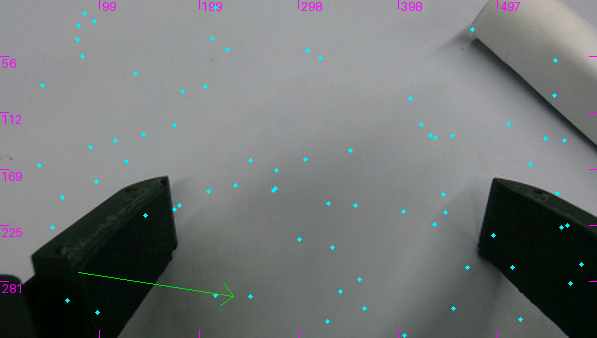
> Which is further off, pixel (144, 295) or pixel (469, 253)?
pixel (469, 253)
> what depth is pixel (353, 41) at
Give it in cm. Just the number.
13.3
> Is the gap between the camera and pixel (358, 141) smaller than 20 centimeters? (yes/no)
Yes.
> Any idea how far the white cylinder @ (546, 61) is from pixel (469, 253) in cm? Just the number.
7.4
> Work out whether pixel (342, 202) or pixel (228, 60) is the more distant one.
pixel (228, 60)
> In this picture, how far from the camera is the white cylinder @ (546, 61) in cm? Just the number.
10.9
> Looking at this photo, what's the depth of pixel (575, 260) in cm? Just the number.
6.1
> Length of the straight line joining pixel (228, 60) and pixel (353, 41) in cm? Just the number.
5.3
